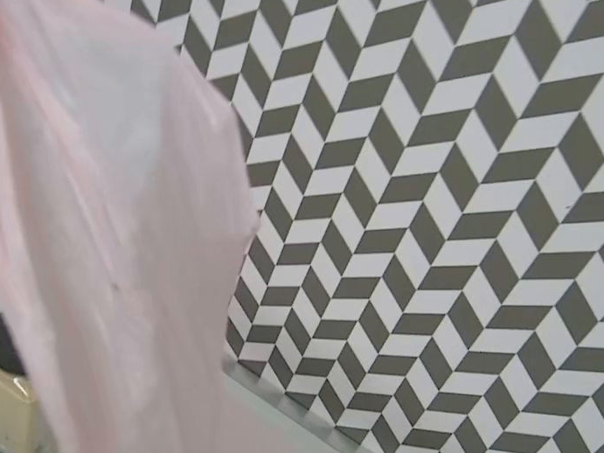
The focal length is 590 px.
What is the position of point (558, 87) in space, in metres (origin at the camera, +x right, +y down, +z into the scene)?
(0.126, -0.065, 0.356)

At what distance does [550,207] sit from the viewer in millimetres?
378

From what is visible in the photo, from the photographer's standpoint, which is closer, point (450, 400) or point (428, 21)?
point (428, 21)

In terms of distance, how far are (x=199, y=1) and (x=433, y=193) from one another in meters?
0.19

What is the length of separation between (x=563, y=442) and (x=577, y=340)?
0.07 meters

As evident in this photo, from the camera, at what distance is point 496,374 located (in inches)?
16.69

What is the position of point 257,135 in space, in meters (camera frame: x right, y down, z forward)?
(-0.033, -0.057, 0.420)

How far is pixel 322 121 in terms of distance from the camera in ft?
1.32

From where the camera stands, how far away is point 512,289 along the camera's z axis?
1.315 ft

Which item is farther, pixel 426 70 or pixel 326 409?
pixel 326 409

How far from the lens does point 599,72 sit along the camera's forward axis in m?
0.35

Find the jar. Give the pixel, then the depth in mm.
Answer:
[9, 429], 299 mm

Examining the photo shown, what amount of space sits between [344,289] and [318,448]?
11.3cm

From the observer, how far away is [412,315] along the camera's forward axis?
16.83 inches

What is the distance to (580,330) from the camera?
15.62 inches

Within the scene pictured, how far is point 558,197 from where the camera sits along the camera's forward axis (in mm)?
375

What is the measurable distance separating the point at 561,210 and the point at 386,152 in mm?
99
